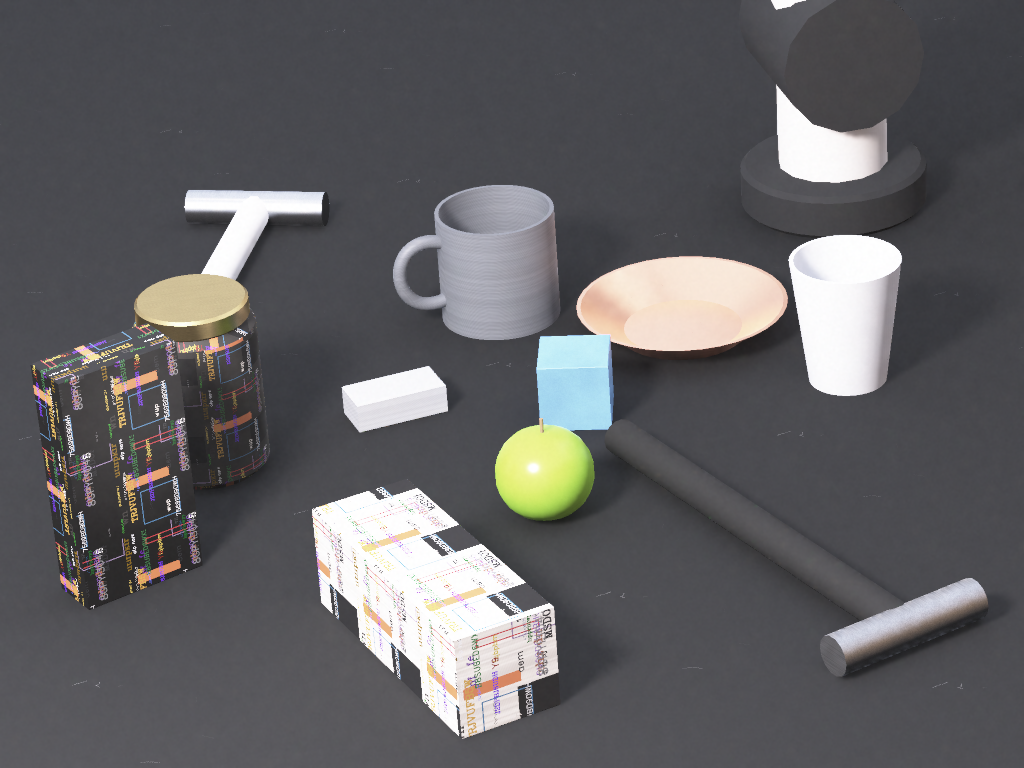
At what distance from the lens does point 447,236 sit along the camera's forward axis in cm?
263.7

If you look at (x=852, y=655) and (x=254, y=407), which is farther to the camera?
(x=254, y=407)

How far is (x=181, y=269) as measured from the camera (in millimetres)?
2798

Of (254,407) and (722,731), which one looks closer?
(722,731)

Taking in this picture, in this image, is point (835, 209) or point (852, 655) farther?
point (835, 209)

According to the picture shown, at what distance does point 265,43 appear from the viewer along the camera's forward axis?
10.484 ft

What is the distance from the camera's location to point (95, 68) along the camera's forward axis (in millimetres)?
3169

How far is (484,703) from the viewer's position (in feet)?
7.178

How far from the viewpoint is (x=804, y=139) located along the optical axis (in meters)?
2.772

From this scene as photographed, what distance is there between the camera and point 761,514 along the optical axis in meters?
2.357

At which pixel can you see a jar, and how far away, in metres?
(214, 373), 2.441 metres

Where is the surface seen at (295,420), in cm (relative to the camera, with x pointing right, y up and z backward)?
(-15.2, -2.6, -256.7)

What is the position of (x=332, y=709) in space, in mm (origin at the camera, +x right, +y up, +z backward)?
(-110, -199, -2230)

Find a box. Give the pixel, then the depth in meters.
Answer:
(117,464), 2.325 meters

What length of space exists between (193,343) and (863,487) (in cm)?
45.7

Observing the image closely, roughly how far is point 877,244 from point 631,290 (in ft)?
0.715

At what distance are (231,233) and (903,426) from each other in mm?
580

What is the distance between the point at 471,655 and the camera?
7.115 feet

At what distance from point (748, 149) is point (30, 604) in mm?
825
